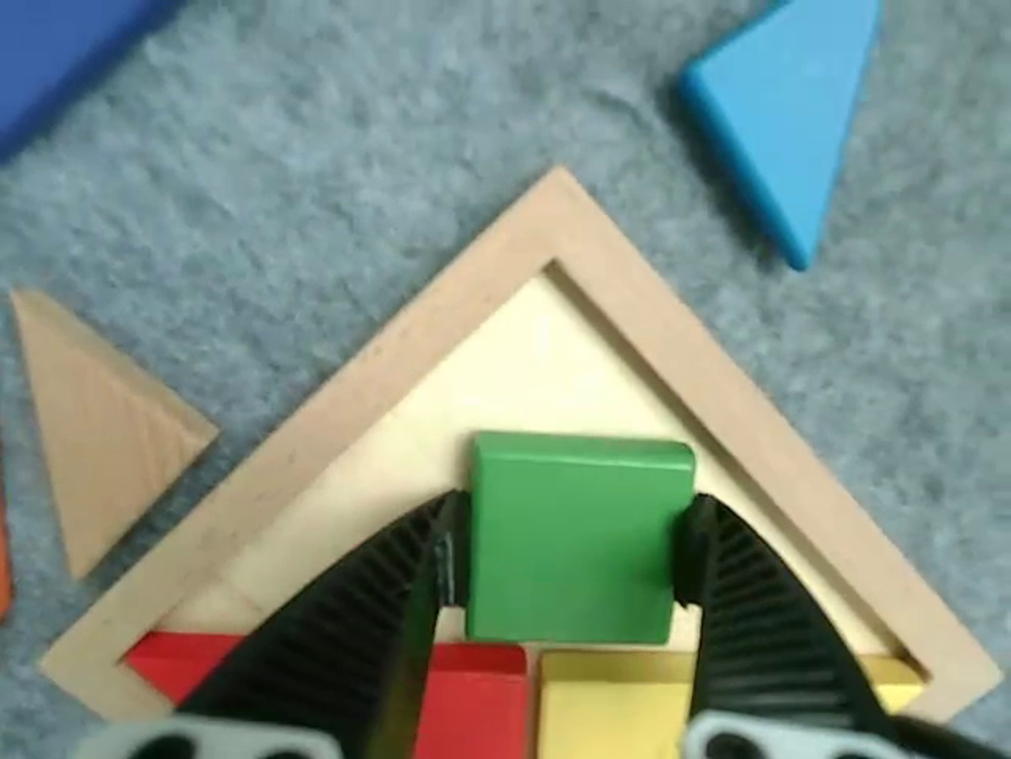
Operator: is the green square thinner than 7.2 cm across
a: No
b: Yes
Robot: b
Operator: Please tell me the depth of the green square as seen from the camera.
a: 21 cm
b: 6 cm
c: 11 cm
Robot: c
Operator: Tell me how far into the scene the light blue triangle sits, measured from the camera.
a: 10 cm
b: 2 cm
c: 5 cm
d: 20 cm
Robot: a
